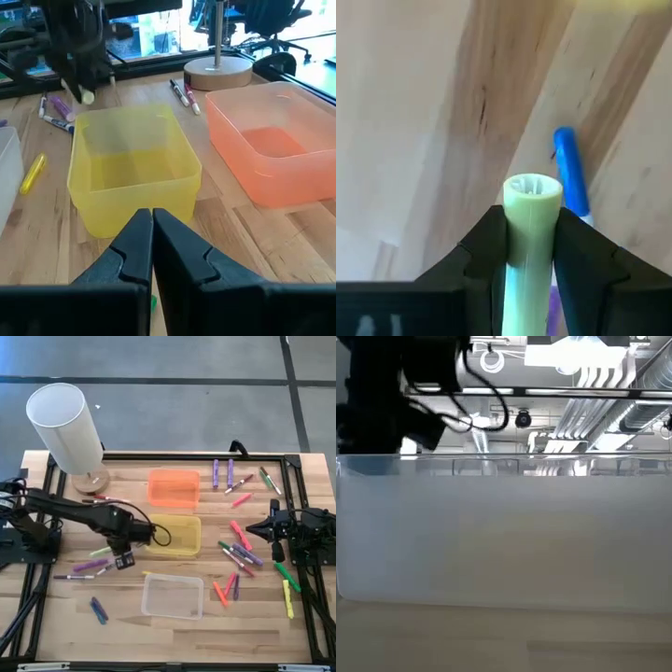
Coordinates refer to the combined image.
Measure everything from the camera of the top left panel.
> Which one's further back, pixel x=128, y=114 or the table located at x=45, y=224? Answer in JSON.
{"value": "pixel x=128, y=114"}
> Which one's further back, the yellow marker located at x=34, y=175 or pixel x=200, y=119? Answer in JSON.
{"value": "pixel x=200, y=119"}
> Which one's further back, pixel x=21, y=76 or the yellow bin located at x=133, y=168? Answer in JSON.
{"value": "pixel x=21, y=76"}
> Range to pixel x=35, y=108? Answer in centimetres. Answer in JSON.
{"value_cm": 61.0}
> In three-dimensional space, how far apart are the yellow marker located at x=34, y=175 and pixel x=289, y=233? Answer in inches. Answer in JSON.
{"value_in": 12.3}
